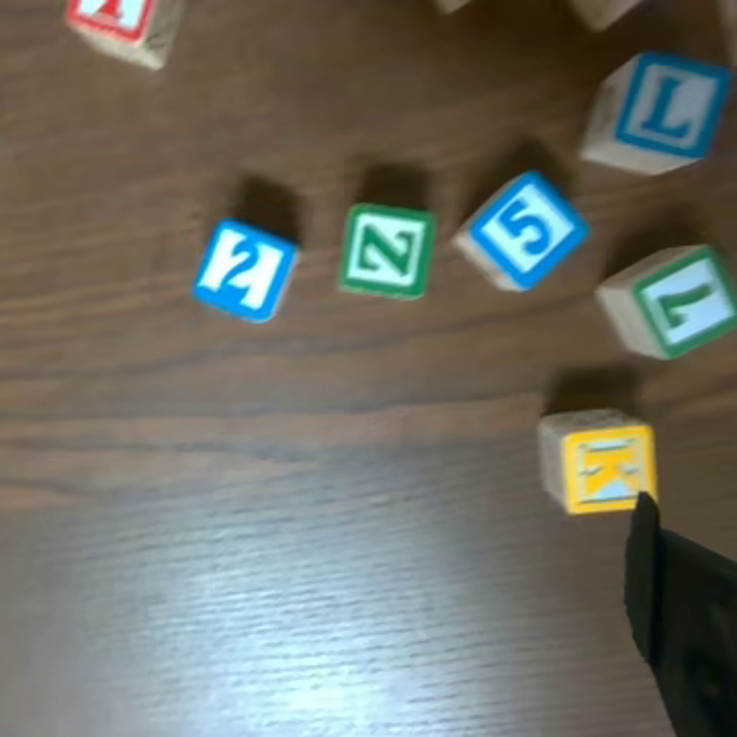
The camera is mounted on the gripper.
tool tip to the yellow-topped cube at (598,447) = 18.2 centimetres
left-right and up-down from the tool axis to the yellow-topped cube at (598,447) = 11.5 centimetres to the right and 5.3 centimetres down
